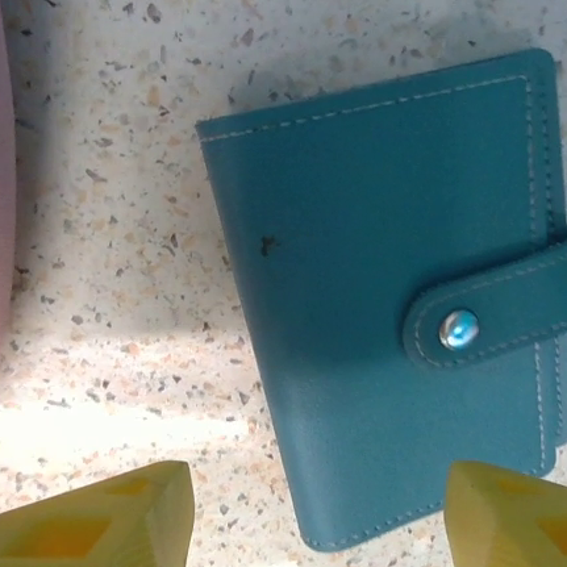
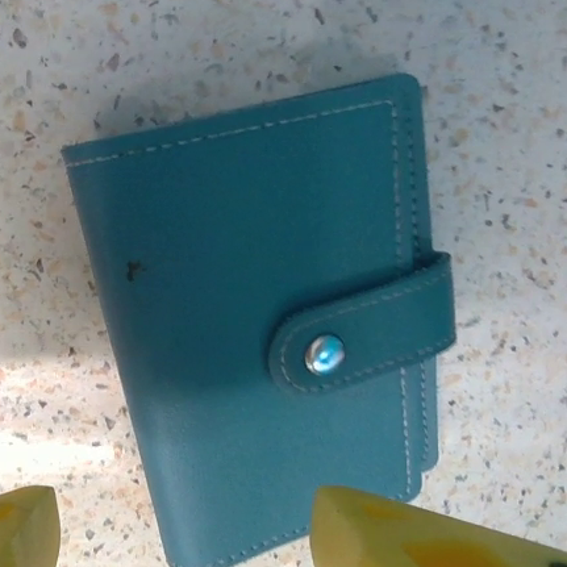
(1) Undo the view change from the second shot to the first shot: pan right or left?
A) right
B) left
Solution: A)
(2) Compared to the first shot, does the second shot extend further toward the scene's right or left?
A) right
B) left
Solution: A)
